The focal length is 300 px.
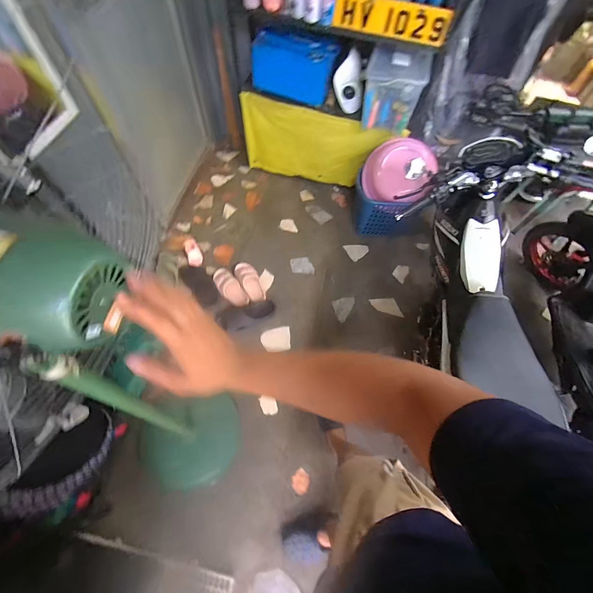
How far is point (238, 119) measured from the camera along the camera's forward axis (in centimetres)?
204.1

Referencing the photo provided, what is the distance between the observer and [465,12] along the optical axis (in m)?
1.39

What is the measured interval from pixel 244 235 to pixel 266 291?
47.1 cm

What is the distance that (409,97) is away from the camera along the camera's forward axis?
1.45m

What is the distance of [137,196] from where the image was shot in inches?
58.39

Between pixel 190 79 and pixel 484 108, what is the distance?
5.390 ft

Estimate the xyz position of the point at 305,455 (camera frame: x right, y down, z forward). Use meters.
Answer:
(0.040, 0.689, 1.299)

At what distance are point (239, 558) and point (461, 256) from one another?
4.712 feet

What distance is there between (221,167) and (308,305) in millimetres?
1223

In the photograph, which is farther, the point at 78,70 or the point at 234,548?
the point at 234,548

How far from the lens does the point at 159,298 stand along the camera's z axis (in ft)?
1.19

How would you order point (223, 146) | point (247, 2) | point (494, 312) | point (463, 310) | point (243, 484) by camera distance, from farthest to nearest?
point (223, 146) → point (247, 2) → point (243, 484) → point (463, 310) → point (494, 312)

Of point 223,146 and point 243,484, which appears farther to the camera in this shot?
point 223,146

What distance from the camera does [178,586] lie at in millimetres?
1044

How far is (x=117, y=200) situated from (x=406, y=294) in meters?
1.53

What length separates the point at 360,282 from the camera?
1696 millimetres

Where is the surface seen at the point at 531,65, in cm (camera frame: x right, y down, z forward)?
(119.4, -117.2, 152.0)

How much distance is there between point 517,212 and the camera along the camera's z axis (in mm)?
2132

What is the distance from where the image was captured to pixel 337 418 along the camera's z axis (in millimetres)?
350

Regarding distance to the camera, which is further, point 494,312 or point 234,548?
point 234,548

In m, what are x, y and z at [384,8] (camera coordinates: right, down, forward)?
(0.383, -1.254, 1.305)

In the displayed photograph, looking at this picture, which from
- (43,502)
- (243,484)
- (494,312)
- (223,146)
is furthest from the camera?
(223,146)

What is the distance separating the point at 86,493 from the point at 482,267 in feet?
5.14
